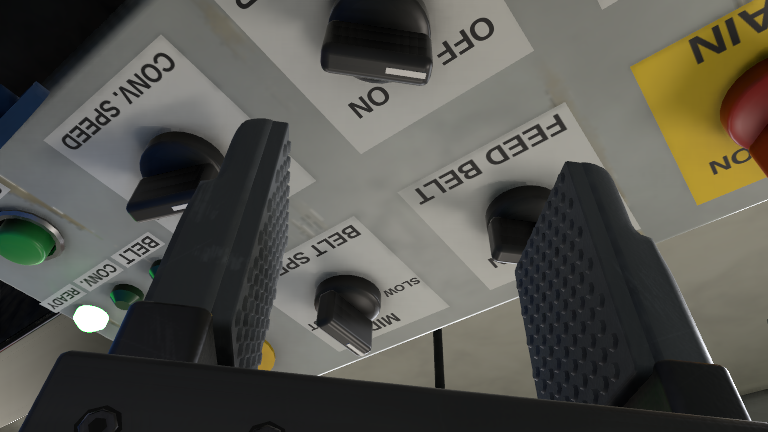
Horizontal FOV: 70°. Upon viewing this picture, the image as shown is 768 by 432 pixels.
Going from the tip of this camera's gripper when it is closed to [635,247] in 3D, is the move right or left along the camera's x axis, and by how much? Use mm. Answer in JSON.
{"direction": "right", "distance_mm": 39}

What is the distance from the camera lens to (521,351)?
1.52 m

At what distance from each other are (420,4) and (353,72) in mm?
32

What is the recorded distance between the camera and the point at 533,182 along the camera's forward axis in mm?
228

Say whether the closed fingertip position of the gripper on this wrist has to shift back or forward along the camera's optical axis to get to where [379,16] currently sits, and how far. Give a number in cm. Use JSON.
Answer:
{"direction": "forward", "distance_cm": 4.1}

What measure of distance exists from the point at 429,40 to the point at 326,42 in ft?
0.11

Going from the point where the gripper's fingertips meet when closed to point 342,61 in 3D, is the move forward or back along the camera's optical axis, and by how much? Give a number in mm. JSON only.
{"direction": "forward", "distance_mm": 32}

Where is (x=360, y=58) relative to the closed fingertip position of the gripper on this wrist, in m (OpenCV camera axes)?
(-0.014, -0.044, 0.031)

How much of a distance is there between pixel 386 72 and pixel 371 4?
0.076 ft

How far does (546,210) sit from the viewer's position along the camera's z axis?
0.13 m

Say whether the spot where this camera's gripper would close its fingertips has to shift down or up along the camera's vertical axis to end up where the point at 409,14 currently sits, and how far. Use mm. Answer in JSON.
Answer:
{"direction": "up", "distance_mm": 60}

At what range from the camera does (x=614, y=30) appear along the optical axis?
0.600ft

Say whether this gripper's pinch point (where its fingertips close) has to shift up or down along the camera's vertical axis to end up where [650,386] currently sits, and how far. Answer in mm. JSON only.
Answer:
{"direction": "down", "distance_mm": 29}

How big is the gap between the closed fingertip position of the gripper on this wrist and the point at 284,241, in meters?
0.03

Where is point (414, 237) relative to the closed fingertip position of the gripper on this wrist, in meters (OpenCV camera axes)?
(0.007, 0.013, 0.122)

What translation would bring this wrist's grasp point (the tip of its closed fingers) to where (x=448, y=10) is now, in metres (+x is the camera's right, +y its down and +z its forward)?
(0.014, -0.064, 0.048)

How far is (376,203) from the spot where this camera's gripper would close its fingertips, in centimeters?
10.9

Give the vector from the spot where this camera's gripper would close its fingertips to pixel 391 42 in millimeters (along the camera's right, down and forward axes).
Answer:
(-5, -50, 36)

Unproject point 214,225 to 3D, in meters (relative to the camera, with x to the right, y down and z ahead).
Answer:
(-0.028, 0.002, 0.090)

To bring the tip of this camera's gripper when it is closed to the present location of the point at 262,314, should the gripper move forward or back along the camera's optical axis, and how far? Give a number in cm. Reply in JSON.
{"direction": "back", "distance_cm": 2.4}
